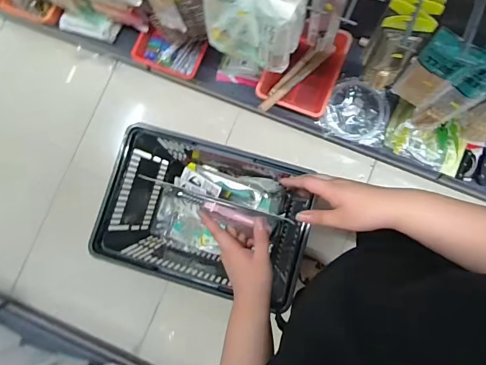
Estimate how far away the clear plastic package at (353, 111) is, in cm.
144.8
